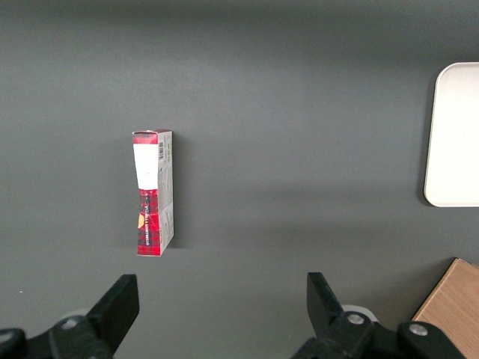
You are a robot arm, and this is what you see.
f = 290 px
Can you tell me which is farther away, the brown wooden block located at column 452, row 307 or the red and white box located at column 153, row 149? brown wooden block
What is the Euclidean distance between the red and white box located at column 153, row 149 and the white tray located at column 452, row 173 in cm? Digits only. 53.8
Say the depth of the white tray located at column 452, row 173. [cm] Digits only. 54.0
